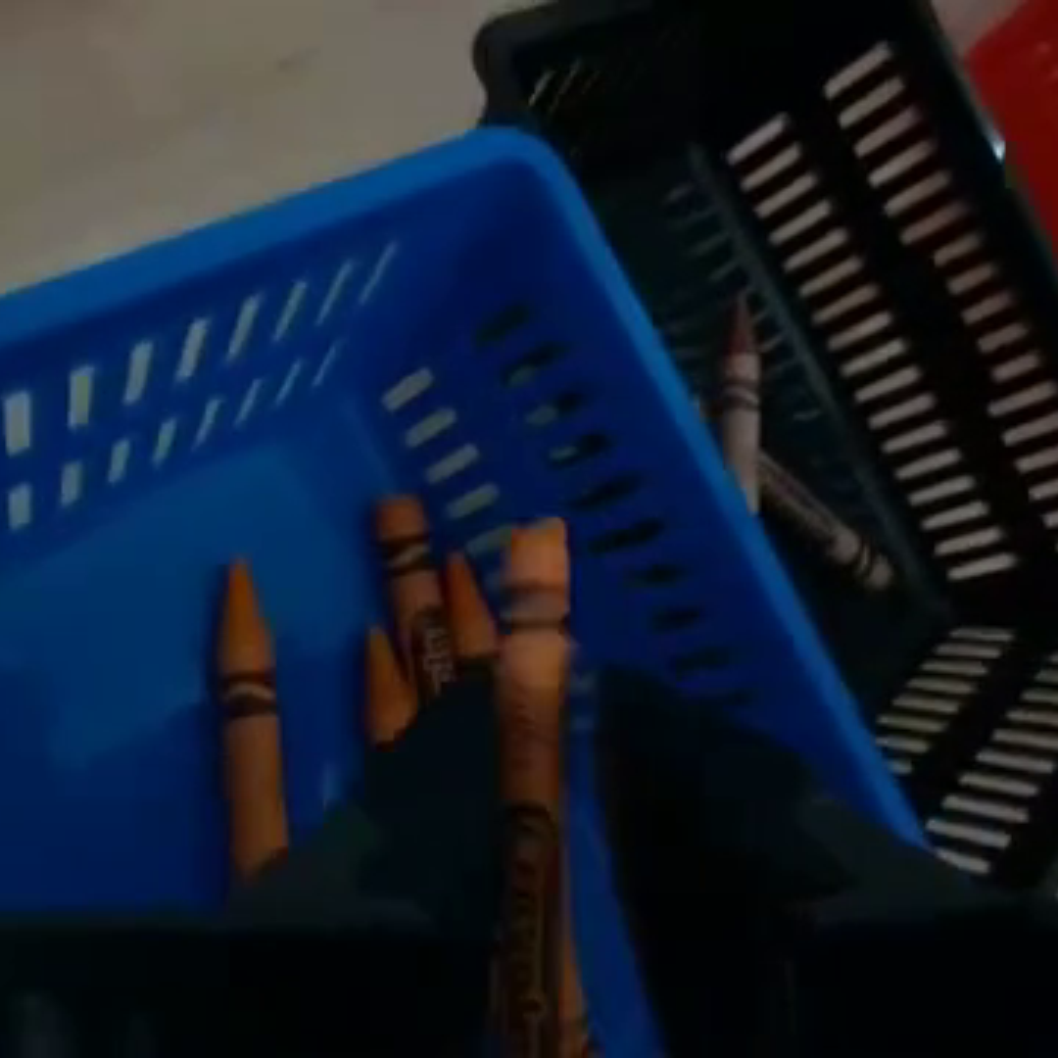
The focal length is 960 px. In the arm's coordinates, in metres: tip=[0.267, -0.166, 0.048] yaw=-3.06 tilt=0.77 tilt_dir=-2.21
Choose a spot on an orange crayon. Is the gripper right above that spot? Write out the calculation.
Orange crayon: at (245, 648)
Where the gripper would land: (345, 713)
Offset right in the image ≈ -0.019 m
Offset up in the image ≈ 0.010 m
Image right, in the arm's axes = (cos(yaw), sin(yaw)) = (cos(-3.06), sin(-3.06)) = (-0.997, -0.082)
Image up, in the arm's axes = (-sin(yaw), cos(yaw)) = (0.082, -0.997)
Move = offset right × image right + offset up × image up = -0.019 × (-0.997, -0.082) + 0.010 × (0.082, -0.997) = (0.020, -0.008) m
New position = tip + move = (0.267, -0.166) + (0.020, -0.008) = (0.287, -0.174) m
Distance to move = √(0.020² + (-0.008)²) = 0.022 m
Lined up (within 0.02 m)? 0.022 ≥ 0.02, so no
